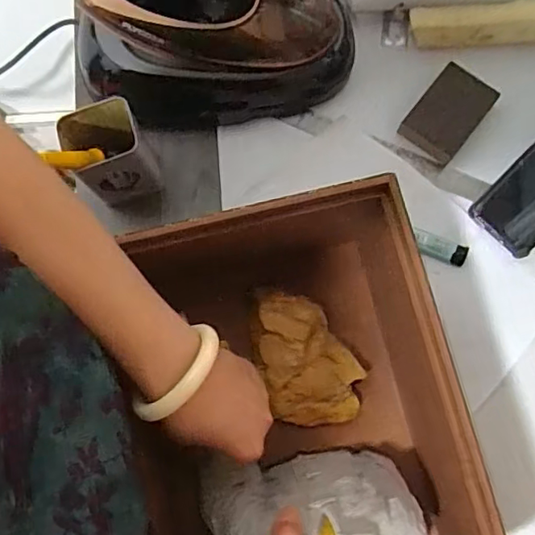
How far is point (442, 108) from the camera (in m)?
0.625
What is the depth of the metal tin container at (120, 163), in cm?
58.3
